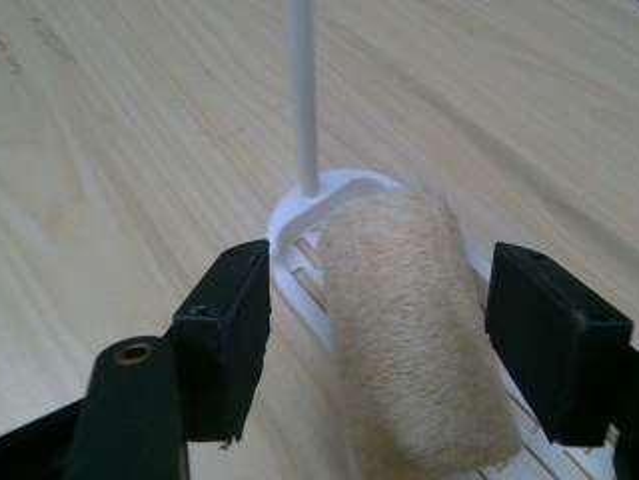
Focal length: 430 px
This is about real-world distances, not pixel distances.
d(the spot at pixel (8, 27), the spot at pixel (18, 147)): 101 millimeters.
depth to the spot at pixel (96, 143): 216 millimeters.
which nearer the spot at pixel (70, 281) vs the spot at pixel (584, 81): The spot at pixel (70, 281).
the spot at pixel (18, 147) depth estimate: 216 millimeters.
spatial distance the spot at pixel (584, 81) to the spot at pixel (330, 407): 219 millimeters.
